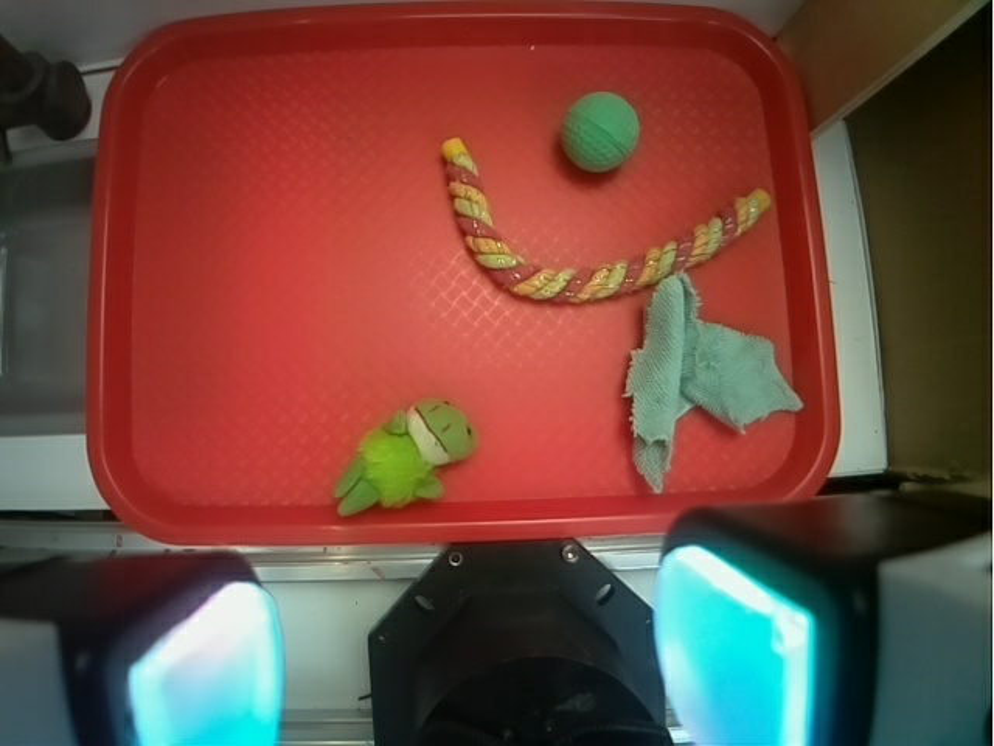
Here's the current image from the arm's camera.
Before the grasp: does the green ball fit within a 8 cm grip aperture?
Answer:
yep
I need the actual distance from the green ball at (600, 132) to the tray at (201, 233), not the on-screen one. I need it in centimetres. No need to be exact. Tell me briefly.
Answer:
About 23 cm.
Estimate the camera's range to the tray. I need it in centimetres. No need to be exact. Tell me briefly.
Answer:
The depth is 28 cm.
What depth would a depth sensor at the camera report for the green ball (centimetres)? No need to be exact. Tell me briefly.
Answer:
Maybe 26 cm.
